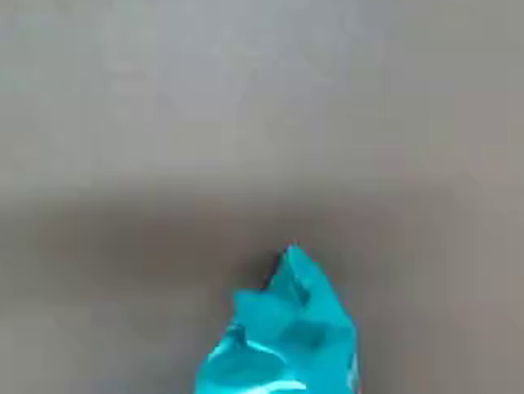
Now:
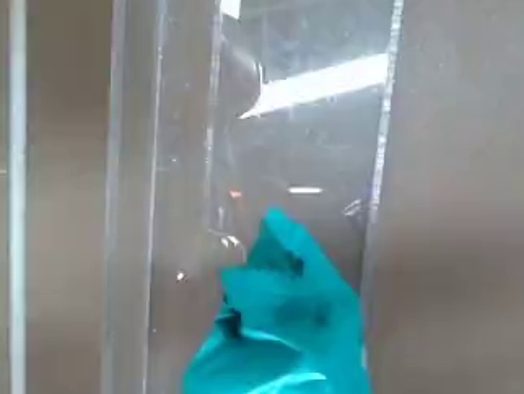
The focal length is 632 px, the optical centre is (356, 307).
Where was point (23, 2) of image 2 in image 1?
out of view
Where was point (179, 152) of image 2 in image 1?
out of view
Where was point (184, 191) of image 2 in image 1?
out of view
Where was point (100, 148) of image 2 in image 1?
out of view
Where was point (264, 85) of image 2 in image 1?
out of view
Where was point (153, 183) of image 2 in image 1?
out of view
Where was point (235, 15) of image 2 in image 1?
out of view
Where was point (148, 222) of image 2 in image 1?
out of view
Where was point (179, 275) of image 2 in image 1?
out of view
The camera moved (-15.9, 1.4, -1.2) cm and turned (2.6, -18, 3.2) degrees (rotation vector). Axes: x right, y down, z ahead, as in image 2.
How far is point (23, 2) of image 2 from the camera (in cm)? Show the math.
Same point in image 1: out of view, so can't triangulate
Depth by eye: about 19.2 cm
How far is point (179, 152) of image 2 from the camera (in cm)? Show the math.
Same point in image 1: out of view, so can't triangulate
Depth by eye: about 19.9 cm
